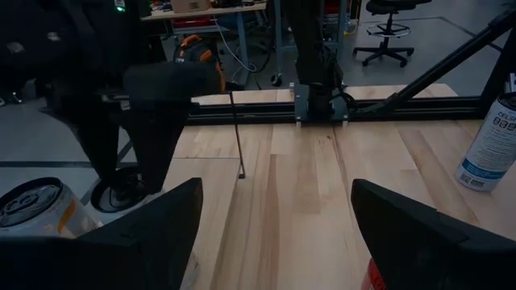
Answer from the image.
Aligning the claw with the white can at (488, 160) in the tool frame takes 33 cm to the right and 9 cm down.
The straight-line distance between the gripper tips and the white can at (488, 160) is 43 cm.
